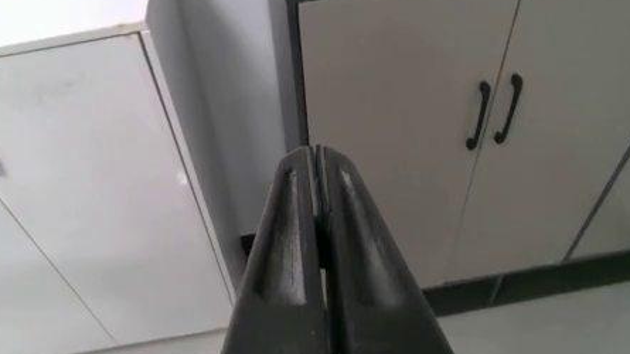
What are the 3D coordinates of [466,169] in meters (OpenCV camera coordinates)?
(0.292, -0.015, 0.922)

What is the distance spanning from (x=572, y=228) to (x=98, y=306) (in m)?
1.162

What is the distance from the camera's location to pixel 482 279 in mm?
1287

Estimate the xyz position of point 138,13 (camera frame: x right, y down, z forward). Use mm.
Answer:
(-216, -200, 554)

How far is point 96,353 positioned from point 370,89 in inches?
36.95

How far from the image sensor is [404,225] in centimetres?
102.9

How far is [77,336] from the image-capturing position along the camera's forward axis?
1089mm

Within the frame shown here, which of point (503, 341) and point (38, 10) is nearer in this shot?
point (38, 10)

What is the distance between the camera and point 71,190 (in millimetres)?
733

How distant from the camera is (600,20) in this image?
72.6 centimetres

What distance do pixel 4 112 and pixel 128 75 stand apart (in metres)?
0.179

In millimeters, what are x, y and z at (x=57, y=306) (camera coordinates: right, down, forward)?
(-581, 292, 997)

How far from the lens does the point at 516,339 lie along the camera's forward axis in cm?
119.0

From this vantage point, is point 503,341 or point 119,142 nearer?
point 119,142

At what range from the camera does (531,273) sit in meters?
1.279

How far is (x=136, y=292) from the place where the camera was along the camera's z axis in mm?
1000

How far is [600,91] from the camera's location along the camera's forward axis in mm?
845

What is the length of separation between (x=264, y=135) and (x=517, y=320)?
806 millimetres

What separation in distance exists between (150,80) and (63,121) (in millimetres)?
146

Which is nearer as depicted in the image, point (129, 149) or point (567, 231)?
point (129, 149)

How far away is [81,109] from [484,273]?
1.101 m
